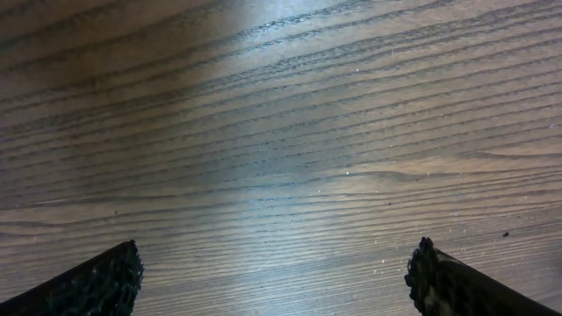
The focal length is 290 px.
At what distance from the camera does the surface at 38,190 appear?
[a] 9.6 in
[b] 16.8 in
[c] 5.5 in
c
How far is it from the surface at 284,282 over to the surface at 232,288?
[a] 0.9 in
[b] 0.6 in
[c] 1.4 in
c
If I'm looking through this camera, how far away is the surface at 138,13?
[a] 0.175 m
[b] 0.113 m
b
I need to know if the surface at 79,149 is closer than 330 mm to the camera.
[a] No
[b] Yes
b
